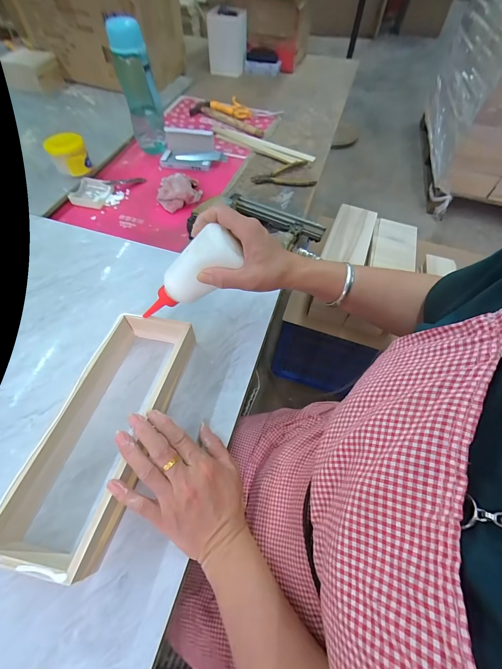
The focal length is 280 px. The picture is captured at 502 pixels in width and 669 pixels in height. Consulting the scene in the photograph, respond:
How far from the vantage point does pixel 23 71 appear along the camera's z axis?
2.739 feet

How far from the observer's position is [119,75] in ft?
2.045

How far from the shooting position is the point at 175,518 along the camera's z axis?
0.282m

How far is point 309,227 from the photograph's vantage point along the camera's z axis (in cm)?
57.1

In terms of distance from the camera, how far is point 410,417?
170 millimetres

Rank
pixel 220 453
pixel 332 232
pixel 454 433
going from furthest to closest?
pixel 332 232 > pixel 220 453 > pixel 454 433

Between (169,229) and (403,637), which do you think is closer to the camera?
(403,637)

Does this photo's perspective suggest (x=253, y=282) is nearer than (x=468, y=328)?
No

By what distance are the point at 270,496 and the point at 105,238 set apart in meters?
0.529

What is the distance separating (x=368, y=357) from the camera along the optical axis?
0.852 metres

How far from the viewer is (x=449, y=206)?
1.666 meters

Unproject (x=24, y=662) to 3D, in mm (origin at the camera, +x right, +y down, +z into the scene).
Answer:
(-208, 300, 257)

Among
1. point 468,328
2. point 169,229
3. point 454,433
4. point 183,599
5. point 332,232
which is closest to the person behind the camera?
point 454,433

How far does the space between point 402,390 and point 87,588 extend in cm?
35.9

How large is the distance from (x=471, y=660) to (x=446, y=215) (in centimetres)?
211.8

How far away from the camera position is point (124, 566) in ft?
0.961

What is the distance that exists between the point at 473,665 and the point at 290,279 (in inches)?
11.99

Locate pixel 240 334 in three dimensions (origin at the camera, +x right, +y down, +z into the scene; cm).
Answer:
(-1.7, 0.0, 44.8)

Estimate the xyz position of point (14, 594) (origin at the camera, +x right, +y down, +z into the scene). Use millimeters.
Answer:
(-236, 260, 281)

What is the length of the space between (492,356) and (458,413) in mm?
40

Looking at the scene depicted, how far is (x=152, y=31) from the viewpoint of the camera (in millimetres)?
828

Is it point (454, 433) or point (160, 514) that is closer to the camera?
point (454, 433)

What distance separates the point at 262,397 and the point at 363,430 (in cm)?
90.7
